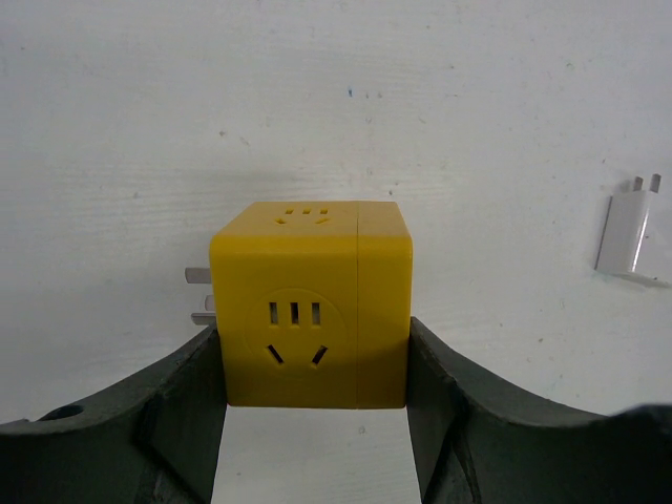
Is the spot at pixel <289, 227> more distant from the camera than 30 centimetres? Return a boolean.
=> False
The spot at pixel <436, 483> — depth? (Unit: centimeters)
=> 10.1 centimetres.
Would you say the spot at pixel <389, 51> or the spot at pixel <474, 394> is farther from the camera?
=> The spot at pixel <389, 51>.
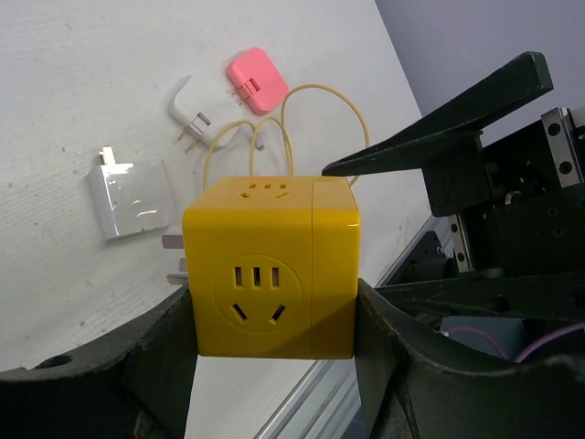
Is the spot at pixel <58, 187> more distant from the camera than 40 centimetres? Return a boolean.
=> False
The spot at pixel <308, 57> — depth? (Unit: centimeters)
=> 47.3 centimetres.
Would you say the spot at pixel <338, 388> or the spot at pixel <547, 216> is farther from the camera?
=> The spot at pixel <338, 388>.
